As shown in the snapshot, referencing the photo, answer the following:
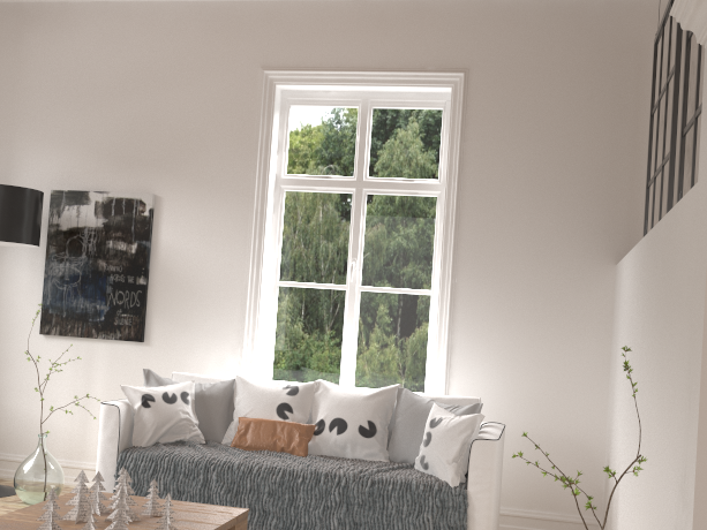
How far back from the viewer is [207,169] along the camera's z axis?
6176mm

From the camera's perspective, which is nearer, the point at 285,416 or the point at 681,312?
the point at 681,312

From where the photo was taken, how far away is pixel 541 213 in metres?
5.80

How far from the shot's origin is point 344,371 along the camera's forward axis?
20.1 feet

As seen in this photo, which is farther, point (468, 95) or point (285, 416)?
point (468, 95)

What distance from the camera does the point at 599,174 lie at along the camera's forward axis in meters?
5.75

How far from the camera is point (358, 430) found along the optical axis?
511cm

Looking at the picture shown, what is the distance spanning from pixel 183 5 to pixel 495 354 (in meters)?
2.84

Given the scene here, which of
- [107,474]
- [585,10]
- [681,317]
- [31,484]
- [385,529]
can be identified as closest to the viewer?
[681,317]

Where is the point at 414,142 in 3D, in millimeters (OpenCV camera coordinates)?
(364, -736, 6169)

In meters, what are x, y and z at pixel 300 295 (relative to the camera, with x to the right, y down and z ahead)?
(-0.32, 0.19, 6.23)

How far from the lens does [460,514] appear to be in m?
4.60

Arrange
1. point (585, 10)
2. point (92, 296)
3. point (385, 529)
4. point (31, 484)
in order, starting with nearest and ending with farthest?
1. point (385, 529)
2. point (31, 484)
3. point (585, 10)
4. point (92, 296)

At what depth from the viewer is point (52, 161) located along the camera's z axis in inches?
251

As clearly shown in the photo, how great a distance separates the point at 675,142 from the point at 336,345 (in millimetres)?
2508

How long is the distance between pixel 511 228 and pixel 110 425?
246cm

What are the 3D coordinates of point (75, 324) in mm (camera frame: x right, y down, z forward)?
(-1713, 366, 6227)

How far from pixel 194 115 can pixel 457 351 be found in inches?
84.0

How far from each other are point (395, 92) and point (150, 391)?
2349 millimetres

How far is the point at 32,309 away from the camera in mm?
6327

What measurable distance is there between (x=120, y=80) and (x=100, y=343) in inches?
64.7

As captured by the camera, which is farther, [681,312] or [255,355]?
[255,355]

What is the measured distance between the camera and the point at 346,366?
241 inches
